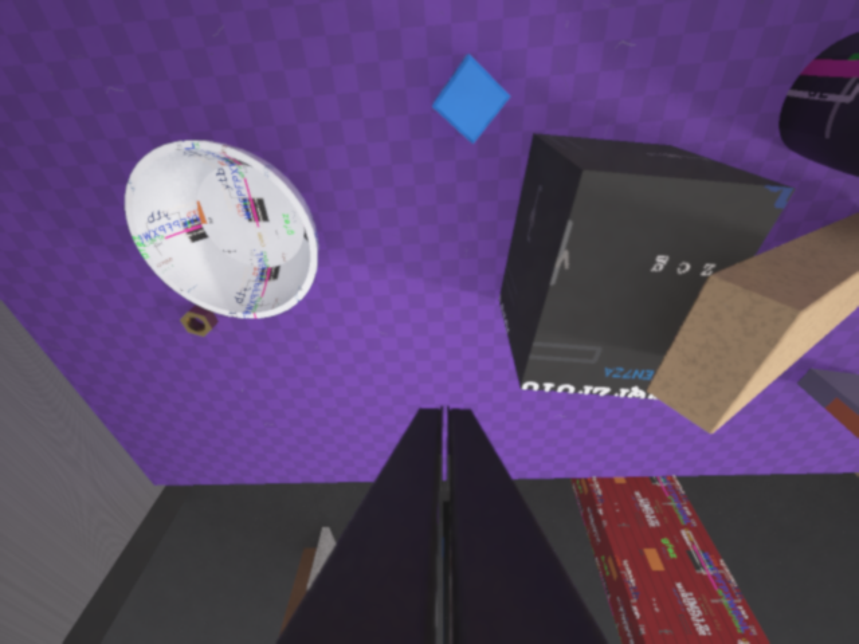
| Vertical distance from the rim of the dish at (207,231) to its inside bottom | 2.9 cm |
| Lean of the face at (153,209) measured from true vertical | 19° |
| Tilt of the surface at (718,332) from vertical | 35° |
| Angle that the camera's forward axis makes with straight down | 34° |
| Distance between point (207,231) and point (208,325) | 5.9 cm |
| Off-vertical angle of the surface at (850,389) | 0° |
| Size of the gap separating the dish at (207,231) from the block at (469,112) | 6.6 cm |
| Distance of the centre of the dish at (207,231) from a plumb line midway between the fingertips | 10.1 cm |
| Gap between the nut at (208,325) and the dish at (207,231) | 3.3 cm |
